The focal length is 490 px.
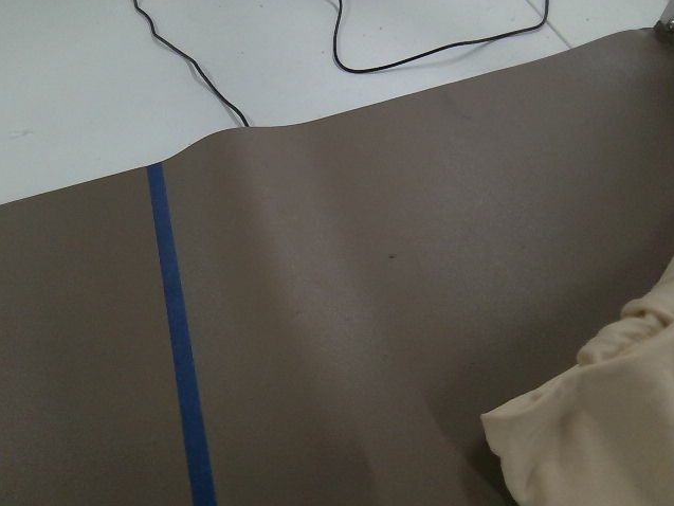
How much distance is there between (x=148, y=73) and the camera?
0.530 metres

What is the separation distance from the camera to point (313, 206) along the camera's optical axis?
292mm

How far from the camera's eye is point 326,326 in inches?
9.91

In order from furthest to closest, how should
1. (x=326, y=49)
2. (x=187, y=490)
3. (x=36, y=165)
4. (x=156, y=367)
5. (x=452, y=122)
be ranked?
(x=326, y=49)
(x=36, y=165)
(x=452, y=122)
(x=156, y=367)
(x=187, y=490)

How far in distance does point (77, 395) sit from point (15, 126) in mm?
382

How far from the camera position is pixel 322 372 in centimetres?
23.9

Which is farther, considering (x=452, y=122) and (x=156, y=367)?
(x=452, y=122)

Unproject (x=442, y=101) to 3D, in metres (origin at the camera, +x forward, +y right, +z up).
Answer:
(0.331, 0.071, 0.102)

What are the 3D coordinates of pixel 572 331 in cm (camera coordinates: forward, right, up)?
(24.2, 11.6, -3.9)

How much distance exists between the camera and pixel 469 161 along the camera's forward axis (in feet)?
0.993

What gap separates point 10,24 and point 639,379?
0.732 metres

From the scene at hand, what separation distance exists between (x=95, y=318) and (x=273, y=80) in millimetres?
334

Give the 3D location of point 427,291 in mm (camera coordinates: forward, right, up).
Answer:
(258, 48, -20)

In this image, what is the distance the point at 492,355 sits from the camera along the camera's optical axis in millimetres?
239

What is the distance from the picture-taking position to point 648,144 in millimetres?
301

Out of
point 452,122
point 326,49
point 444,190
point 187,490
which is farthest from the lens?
point 326,49

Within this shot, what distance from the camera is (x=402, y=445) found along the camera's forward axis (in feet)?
0.721

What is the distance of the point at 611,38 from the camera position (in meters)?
0.349

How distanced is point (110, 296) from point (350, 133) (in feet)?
0.574

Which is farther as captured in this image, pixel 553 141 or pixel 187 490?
pixel 553 141

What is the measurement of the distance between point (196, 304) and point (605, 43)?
1.082 feet

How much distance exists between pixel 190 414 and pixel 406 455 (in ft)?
0.335
